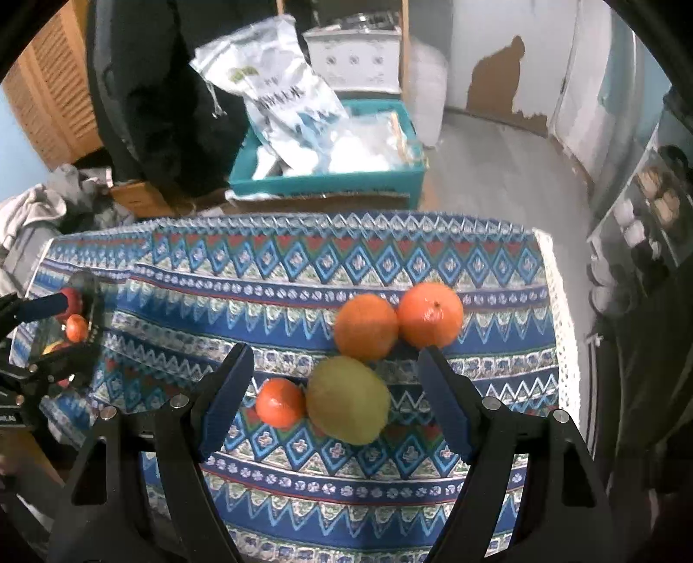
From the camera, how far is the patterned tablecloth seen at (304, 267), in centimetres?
31.3 cm
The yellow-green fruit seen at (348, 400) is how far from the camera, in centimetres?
19.6 cm
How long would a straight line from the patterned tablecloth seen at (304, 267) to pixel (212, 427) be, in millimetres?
253 mm
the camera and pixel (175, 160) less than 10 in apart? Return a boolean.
false
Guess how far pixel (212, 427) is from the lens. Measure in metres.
0.067 m
